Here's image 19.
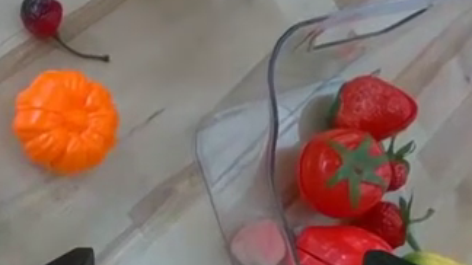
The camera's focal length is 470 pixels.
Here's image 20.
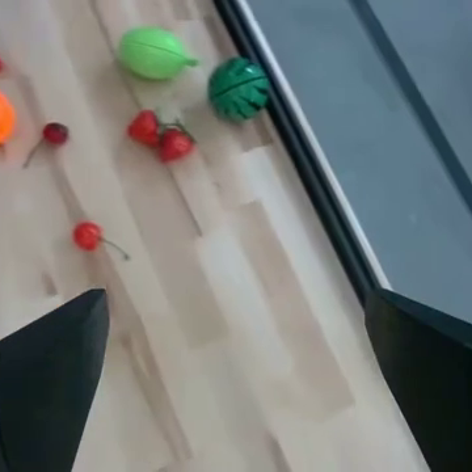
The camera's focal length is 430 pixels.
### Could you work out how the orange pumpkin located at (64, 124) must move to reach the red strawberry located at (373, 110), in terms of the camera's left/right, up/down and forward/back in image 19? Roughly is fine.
18 centimeters right, 2 centimeters up, 7 centimeters forward

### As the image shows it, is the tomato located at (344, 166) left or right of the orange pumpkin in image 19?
Right

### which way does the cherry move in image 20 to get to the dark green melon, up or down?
Up

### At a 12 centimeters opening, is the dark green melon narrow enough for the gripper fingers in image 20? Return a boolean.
True

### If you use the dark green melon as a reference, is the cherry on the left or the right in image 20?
Left

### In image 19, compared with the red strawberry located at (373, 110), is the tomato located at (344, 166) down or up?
Down

